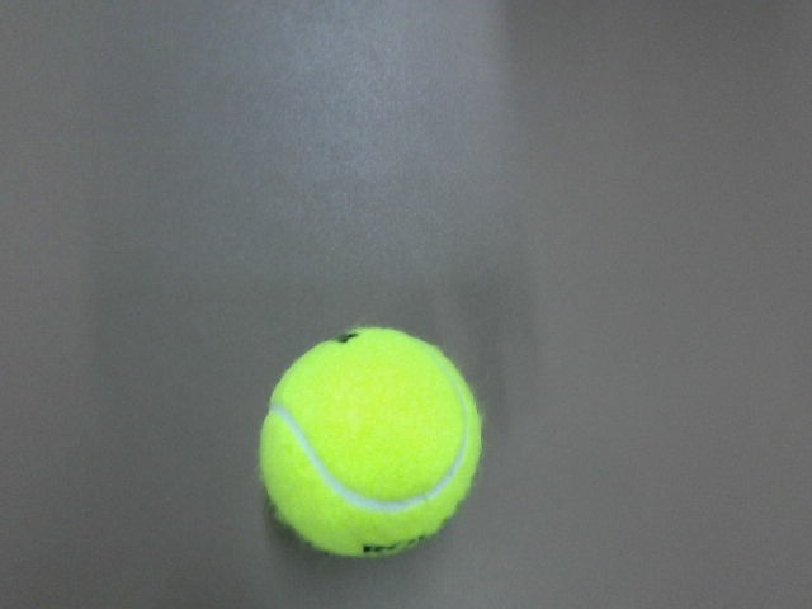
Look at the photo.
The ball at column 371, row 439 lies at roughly 15.3 cm from the camera.
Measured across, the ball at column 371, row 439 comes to 6.4 cm.
